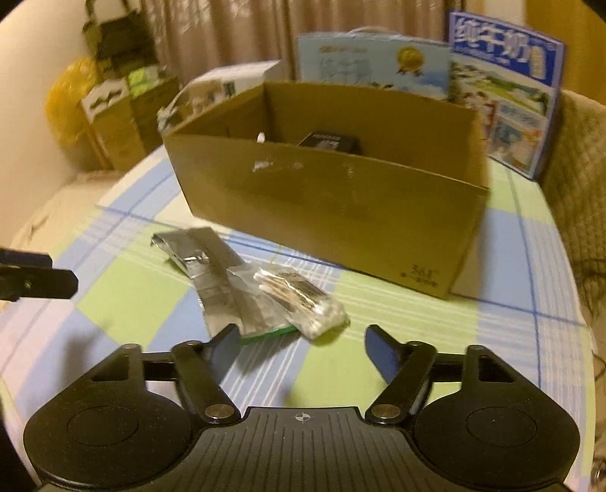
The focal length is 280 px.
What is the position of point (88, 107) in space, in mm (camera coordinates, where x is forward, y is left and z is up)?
(947, 1077, 775)

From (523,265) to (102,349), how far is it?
1.590 ft

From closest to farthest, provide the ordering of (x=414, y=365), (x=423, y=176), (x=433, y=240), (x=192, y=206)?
(x=414, y=365) < (x=423, y=176) < (x=433, y=240) < (x=192, y=206)

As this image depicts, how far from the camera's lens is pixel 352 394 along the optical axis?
20.1 cm

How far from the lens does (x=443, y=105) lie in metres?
0.288

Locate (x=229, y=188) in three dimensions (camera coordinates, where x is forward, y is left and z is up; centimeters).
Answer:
(28.4, 7.8, 7.8)

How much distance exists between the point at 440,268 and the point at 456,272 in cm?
1.6

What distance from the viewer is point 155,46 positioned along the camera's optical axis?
1300mm

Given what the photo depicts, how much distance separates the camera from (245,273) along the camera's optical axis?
0.246 meters

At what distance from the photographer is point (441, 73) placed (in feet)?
1.186

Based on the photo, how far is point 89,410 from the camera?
45 millimetres

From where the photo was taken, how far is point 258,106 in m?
0.395

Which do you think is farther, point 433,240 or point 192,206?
point 192,206

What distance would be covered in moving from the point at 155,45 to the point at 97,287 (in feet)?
6.397

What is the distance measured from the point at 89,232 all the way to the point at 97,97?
1.215 metres

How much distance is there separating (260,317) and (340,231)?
0.103m

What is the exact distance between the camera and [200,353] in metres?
0.091

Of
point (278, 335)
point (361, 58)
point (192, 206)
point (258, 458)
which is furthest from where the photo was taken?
point (361, 58)

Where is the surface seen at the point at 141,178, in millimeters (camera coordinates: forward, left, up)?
(472, 316, 163)

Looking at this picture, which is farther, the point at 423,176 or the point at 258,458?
the point at 423,176

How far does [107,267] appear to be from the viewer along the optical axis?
318 millimetres

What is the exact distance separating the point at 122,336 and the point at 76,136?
4.957 feet

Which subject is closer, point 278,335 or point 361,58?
point 278,335
